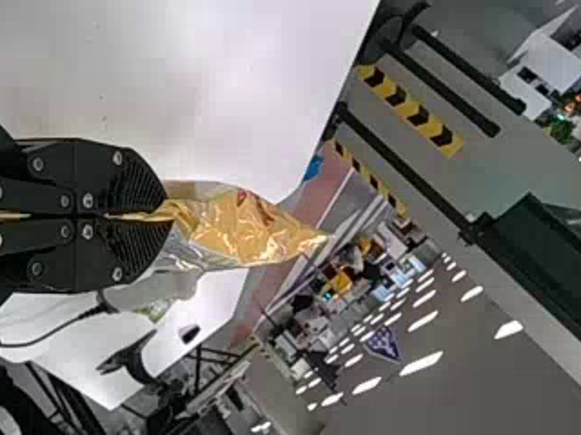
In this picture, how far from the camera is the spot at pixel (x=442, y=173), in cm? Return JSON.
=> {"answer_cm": 244.9}
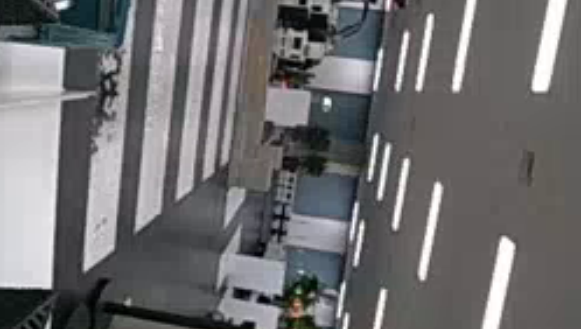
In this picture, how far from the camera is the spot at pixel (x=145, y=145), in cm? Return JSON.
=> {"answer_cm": 320.3}
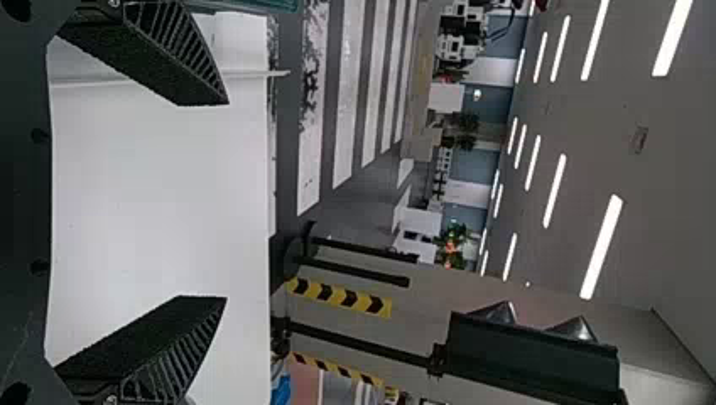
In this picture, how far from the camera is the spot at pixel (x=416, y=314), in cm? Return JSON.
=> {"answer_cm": 251.9}
